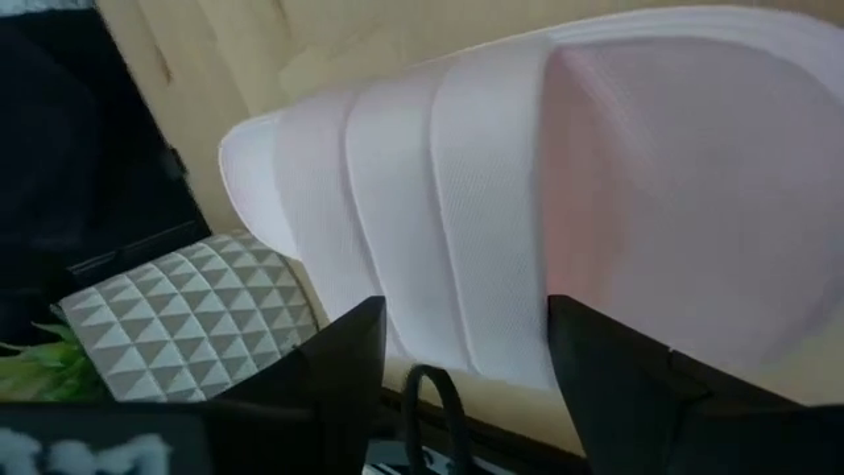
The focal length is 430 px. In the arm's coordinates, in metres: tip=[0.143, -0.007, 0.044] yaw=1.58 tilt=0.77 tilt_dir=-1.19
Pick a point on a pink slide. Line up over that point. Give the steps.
Pink slide: at (596, 160)
Where the gripper would land: (484, 294)
Offset right in the picture ~ 0.007 m
Offset up in the picture ~ 0.029 m
Picture right, in the arm's axes = (cos(yaw), sin(yaw)) = (cos(1.58), sin(1.58)) = (-0.009, 1.000)
Picture up, in the arm's axes = (-sin(yaw), cos(yaw)) = (-1.000, -0.009)
Move = offset right * picture right + offset up * picture up = 0.007 * (-0.009, 1.000) + 0.029 * (-1.000, -0.009) = (-0.029, 0.007) m
Goal = tip + move = (0.143, -0.007) + (-0.029, 0.007) = (0.114, 0.000) m
Length of the move = sqrt((-0.029)**2 + 0.007**2) = 0.030 m
Lined up before the move (within 0.02 m)? 0.030 >= 0.02, so no
